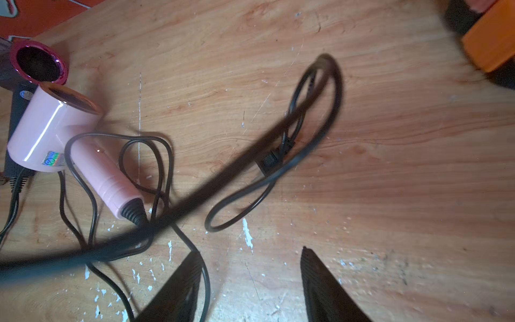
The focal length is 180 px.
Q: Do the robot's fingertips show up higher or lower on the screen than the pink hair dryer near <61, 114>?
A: Lower
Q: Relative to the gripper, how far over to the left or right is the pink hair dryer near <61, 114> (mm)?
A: Left: 270 millimetres
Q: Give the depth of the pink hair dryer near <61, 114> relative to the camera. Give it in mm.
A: 253 millimetres
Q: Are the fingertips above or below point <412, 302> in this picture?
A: Above
